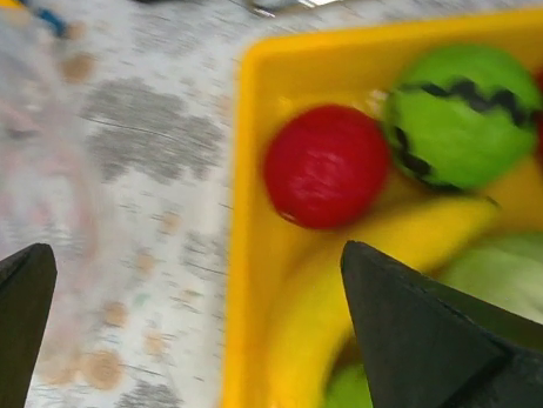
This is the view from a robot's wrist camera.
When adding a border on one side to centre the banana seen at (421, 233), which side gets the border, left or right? right
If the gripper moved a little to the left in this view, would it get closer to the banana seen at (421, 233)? no
